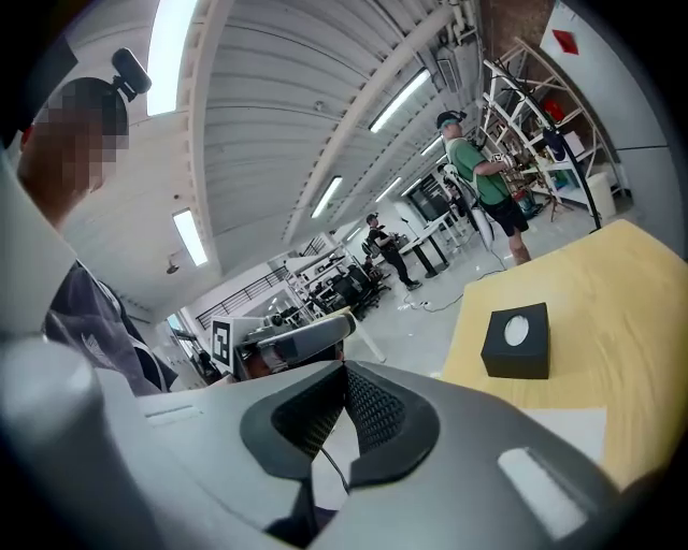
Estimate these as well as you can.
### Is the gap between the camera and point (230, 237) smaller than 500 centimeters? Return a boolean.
True

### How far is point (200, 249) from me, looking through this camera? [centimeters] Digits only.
177.2

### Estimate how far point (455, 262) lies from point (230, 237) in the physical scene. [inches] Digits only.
165.8

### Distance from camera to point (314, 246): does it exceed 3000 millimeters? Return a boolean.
True

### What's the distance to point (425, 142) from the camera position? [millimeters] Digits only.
3683

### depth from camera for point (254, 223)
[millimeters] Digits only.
2818

